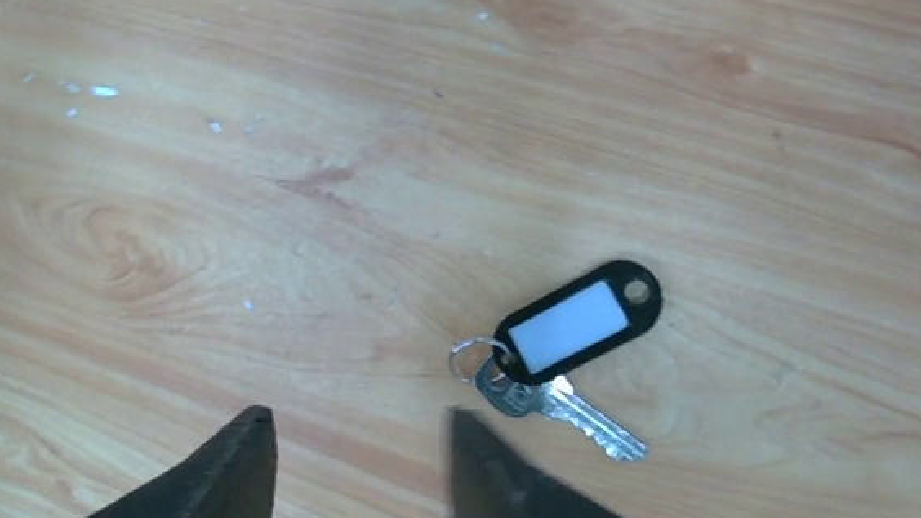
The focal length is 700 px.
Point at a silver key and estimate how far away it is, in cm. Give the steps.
Position in the image: (551, 399)
Edges: (479, 372), (637, 437)
Apparent span = √((637 - 479)² + (437 - 372)²) = 171 px
True span ≈ 4.9 cm
Depth = focal length · true span / apparent span = 700 · 4.9 / 171 = 20.1 cm
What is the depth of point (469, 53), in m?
0.189
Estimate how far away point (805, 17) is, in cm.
16.9
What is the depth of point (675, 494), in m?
0.202
